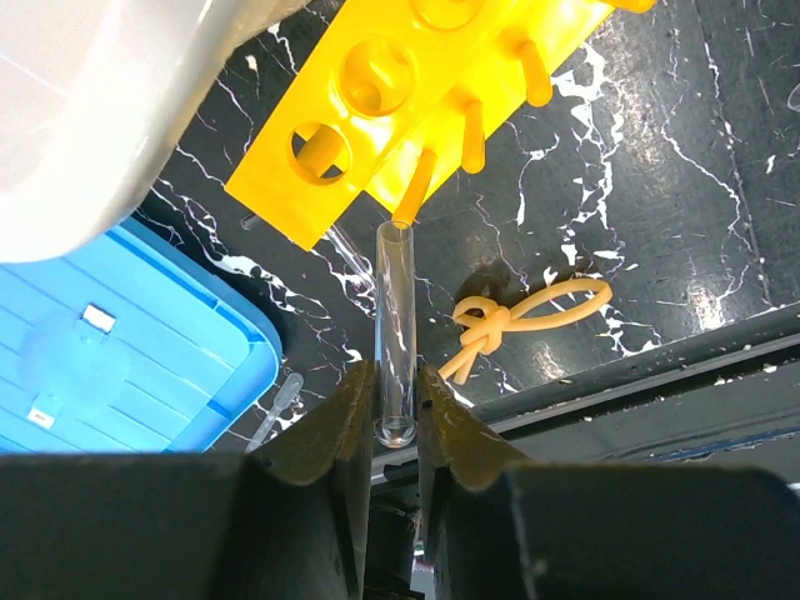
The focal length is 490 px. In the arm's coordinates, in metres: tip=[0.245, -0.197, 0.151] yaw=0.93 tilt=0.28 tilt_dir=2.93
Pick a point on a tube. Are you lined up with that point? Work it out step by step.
Tube: pixel (395, 319)
Going straight down, the gripper lands at: (395, 367)
Gap right in the picture ~ -0.001 m
Gap up in the picture ~ 0.015 m
Picture right, in the arm's axes = (cos(yaw), sin(yaw)) = (cos(0.93), sin(0.93)) = (0.598, 0.802)
Picture up, in the arm's axes = (-sin(yaw), cos(yaw)) = (-0.802, 0.598)
Move = gap right * picture right + gap up * picture up = -0.001 * (0.598, 0.802) + 0.015 * (-0.802, 0.598) = (-0.013, 0.008) m
Goal = tip + move = (0.245, -0.197) + (-0.013, 0.008) = (0.232, -0.189) m
Length of the move = sqrt((-0.013)**2 + 0.008**2) = 0.015 m
Lined up (within 0.02 m)? 0.015 < 0.02, so yes
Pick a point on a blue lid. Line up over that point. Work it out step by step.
Blue lid: pixel (134, 353)
Going straight down, the gripper lands at: (395, 367)
Gap right in the picture ~ -0.213 m
Gap up in the picture ~ -0.134 m, ignoring height (the point only appears above the landing spot because of the viewpoint)
Picture right, in the arm's axes = (cos(yaw), sin(yaw)) = (cos(0.93), sin(0.93)) = (0.598, 0.802)
Picture up, in the arm's axes = (-sin(yaw), cos(yaw)) = (-0.802, 0.598)
Move = gap right * picture right + gap up * picture up = -0.213 * (0.598, 0.802) + (-0.134) * (-0.802, 0.598) = (-0.020, -0.251) m
Goal = tip + move = (0.245, -0.197) + (-0.020, -0.251) = (0.225, -0.448) m
Length of the move = sqrt((-0.020)**2 + (-0.251)**2) = 0.252 m
Lined up before moving (within 0.02 m)? 0.252 >= 0.02, so no
